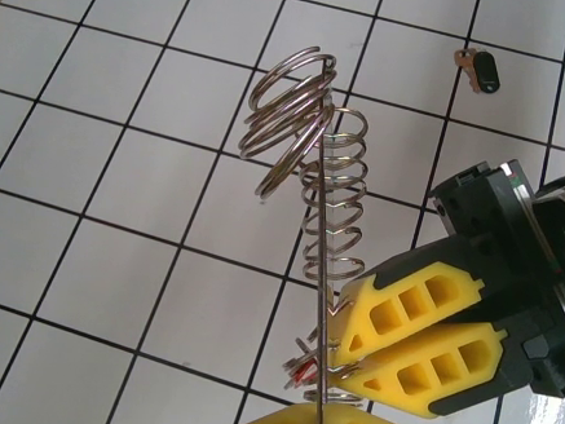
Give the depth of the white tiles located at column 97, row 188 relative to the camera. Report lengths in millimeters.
497
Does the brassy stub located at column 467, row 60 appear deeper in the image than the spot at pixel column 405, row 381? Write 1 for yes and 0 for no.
1
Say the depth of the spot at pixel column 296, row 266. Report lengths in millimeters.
453
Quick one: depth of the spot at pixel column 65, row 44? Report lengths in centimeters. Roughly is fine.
56
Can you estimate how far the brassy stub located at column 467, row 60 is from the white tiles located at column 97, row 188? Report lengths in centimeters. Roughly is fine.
39
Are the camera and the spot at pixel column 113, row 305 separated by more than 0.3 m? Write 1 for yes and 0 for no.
1
